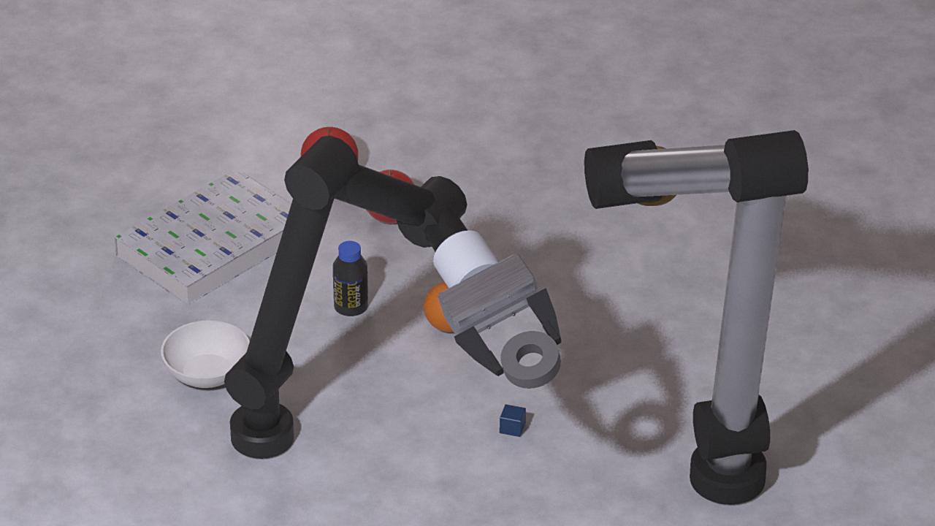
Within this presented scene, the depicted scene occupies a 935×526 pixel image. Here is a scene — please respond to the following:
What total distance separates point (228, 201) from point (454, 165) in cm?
34.3

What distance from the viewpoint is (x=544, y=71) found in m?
4.63

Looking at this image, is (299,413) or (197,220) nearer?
(299,413)

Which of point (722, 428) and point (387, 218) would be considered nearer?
point (722, 428)

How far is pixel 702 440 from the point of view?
12.679 feet

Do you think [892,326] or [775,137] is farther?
[892,326]

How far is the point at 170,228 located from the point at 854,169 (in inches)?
38.73

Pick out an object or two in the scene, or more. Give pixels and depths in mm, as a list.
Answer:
- bowl (203, 352): 4115 mm
- cube (512, 420): 3979 mm

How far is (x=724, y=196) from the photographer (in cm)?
439.4

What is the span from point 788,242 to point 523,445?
0.56 m

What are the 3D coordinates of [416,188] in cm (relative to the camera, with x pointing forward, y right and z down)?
(376.0, -6.3, -9.1)

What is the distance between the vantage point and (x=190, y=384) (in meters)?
4.04

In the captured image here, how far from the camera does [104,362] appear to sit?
4108mm

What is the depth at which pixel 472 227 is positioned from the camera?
14.226 ft

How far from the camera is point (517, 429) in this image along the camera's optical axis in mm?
3986

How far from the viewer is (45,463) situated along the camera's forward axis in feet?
12.97

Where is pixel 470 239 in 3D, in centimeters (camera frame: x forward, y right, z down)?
(373.4, 0.3, -2.9)

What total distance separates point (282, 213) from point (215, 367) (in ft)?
1.00
